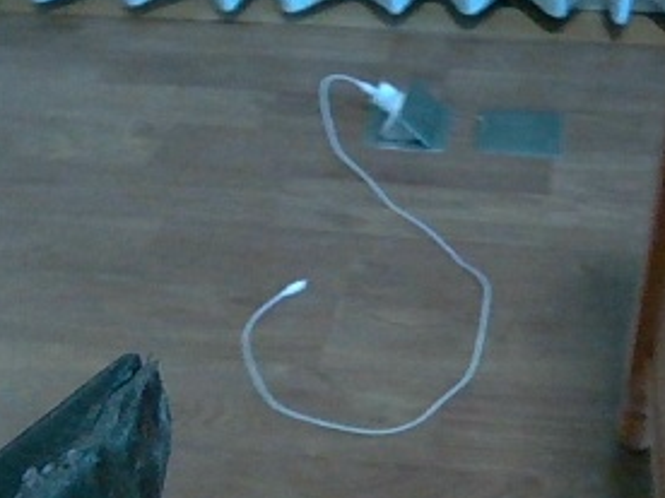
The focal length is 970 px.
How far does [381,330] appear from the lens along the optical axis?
1.07 meters

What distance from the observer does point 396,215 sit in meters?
1.25

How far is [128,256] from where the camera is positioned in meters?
1.22

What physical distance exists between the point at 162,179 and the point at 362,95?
1.172 feet

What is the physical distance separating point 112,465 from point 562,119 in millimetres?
1406

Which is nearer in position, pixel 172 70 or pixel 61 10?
pixel 172 70

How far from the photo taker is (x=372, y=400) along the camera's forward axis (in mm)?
985

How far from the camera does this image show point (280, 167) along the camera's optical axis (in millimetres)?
1363

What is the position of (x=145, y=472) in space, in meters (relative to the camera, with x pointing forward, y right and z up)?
(0.101, -0.018, -0.023)

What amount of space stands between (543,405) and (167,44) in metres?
1.05

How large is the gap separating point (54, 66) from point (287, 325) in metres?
0.83

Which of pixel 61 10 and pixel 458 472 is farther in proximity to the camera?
pixel 61 10

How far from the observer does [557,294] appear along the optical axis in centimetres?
109.4

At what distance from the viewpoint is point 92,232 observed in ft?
4.16

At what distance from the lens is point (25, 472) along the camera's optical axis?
0.08 metres

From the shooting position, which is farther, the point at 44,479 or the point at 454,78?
the point at 454,78

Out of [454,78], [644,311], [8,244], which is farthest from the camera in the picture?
[454,78]

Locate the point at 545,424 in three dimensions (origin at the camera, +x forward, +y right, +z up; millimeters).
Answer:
(936, 210, -173)

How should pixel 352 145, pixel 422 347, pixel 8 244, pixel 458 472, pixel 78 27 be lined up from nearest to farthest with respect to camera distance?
pixel 458 472, pixel 422 347, pixel 8 244, pixel 352 145, pixel 78 27

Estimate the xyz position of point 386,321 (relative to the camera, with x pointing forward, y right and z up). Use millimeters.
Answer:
(1083, 63, -80)

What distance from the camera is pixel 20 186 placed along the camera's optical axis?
1367mm

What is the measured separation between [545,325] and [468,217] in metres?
0.23

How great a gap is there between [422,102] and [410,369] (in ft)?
1.94
